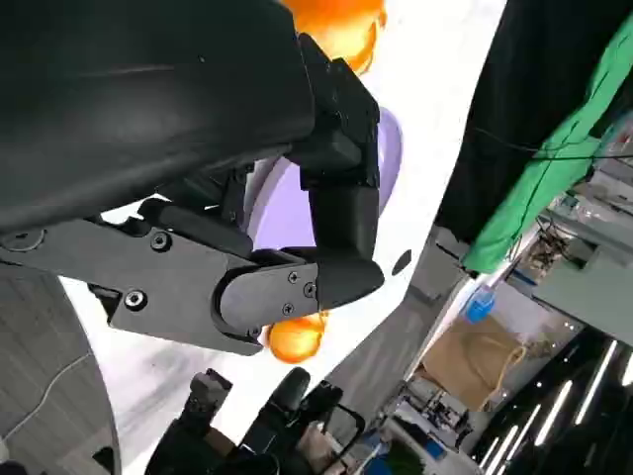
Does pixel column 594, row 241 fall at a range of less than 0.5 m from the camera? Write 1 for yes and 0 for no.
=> 0
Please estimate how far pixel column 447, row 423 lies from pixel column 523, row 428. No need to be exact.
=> Around 0.7 m
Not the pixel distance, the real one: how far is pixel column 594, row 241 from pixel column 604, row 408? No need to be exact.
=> Around 3.1 m
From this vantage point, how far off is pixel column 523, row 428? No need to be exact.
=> Around 3.8 m
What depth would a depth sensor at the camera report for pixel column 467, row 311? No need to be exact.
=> Around 1.3 m
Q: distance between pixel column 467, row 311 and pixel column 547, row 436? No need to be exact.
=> Around 3.3 m
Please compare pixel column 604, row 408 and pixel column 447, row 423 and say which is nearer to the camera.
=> Pixel column 604, row 408
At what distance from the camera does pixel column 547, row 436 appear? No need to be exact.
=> Around 3.6 m
